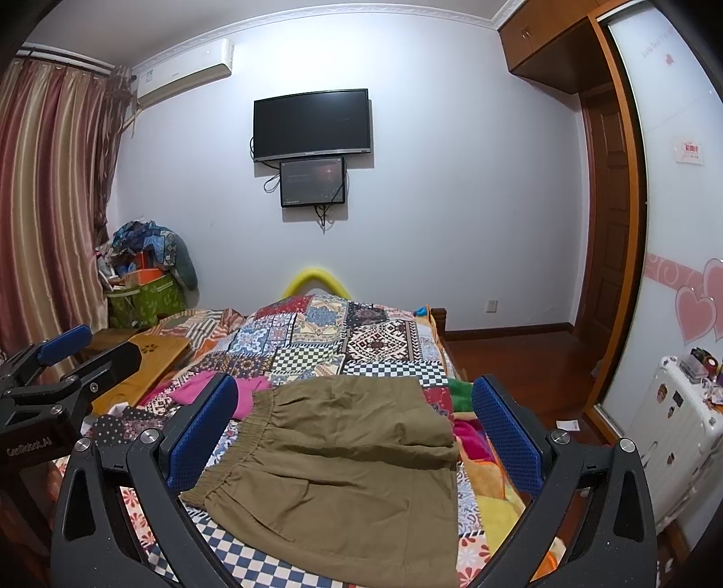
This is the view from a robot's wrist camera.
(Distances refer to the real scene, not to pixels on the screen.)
The distance from the spot at 518,362 to the spot at 321,376 is 1.55 m.
Of the pair the spot at 259,443 and the spot at 368,245, the one farther out is the spot at 368,245.
Relative to the camera, the spot at 280,267 sits at a depth of 1.79 m.
The Euclidean distance from the spot at 281,532 to the spot at 259,443 measures 0.20 m.
The segment joining the spot at 184,186 and the spot at 368,245 has a length of 1.38 m.
The camera's distance to the spot at 281,532 comes out to 0.23 m.
